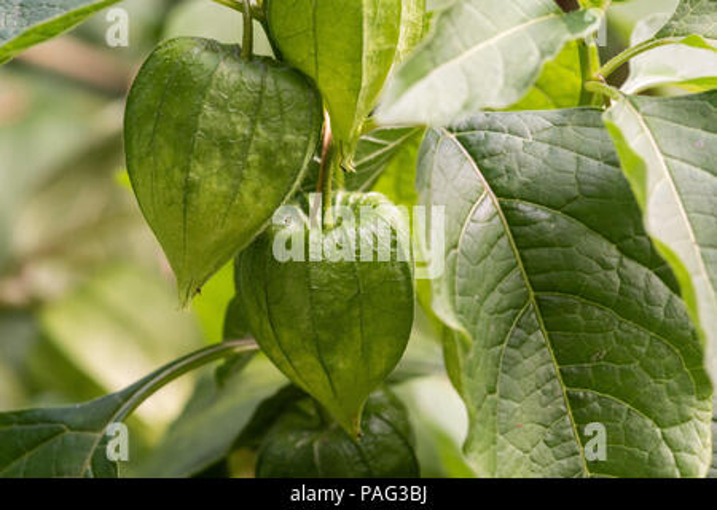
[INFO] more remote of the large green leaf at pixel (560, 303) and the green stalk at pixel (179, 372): green stalk
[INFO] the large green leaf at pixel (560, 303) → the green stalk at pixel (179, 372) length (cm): 10.0
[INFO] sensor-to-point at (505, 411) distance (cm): 26.0
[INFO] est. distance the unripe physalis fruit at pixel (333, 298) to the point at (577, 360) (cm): 4.6
